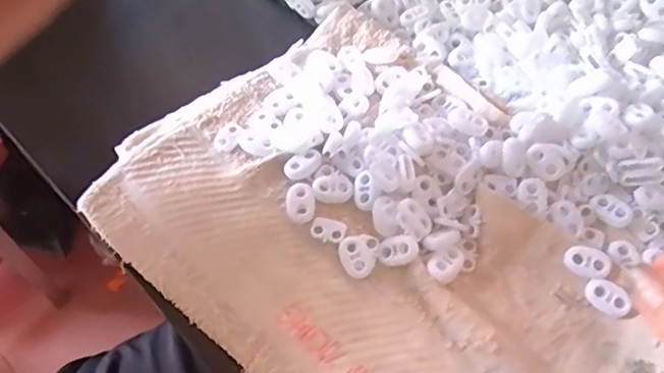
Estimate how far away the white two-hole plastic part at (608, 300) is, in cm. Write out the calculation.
Edge pixels: (586, 284), (630, 310)
Actual size ≈ 2.6 cm
Size in the image = √((630 - 586)² + (310 - 284)²) = 51 px
Focal length ≈ 570 px
Distance = focal length · actual size / size in the image = 570 · 2.6 / 51 = 29.1 cm
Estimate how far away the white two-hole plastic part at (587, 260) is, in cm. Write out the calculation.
Edge pixels: (563, 254), (611, 270)
Actual size ≈ 2.5 cm
Size in the image = √((611 - 563)² + (270 - 254)²) = 51 px
Distance = focal length · actual size / size in the image = 570 · 2.5 / 51 = 27.9 cm
